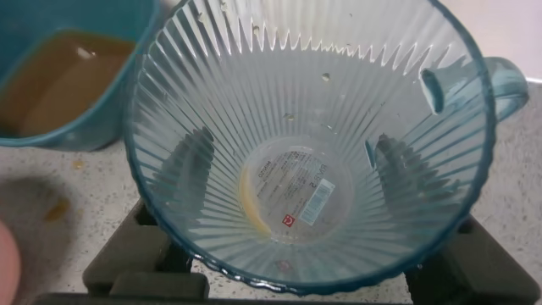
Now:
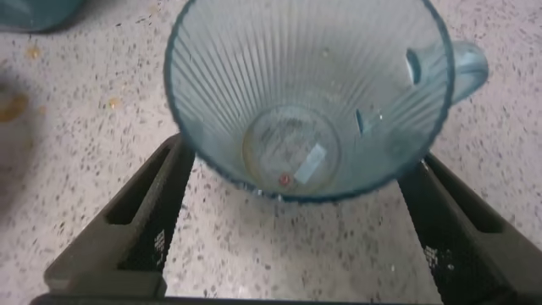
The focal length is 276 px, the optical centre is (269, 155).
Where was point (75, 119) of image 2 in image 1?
[105, 220]
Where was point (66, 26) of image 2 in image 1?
[104, 145]
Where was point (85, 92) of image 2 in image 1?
[114, 199]
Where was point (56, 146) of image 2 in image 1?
[88, 242]
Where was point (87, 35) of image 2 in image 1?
[120, 153]
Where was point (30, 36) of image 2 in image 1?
[76, 152]
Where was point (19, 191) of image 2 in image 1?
[54, 279]
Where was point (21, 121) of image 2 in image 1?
[62, 220]
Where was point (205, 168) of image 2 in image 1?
[203, 264]
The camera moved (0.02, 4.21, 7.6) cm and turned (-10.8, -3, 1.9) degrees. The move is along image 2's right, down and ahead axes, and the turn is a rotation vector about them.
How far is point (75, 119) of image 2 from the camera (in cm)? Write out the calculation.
Same point in image 1: (105, 220)
Lens distortion: small
Without the rotation = (105, 220) rotated by (10.8, 3, -1.9) degrees = (129, 171)
Disparity in x = 129 - 75 = 54 px
Pixels from centre = 129 - 269 = -140 px
Depth = (focal length * move right - pixels from centre * move ahead) / disparity = (276 * 0.02 - (-140) * 7.6) / 54 = (5.52 - (-1064)) / 54 = 1069.52 / 54 = 19.8 cm
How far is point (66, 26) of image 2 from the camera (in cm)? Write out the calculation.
Same point in image 1: (104, 145)
Lens distortion: small
Without the rotation = (104, 145) rotated by (10.8, 3, -1.9) degrees = (119, 98)
Disparity in y = 98 - 26 = 72 px
Pixels from centre = 98 - 155 = -57 px
Depth = (focal length * move down - pixels from centre * move ahead) / disparity = (276 * 4.21 - (-57) * 7.6) / 72 = (1161.96 - (-433.2)) / 72 = 1595.16 / 72 = 22.2 cm
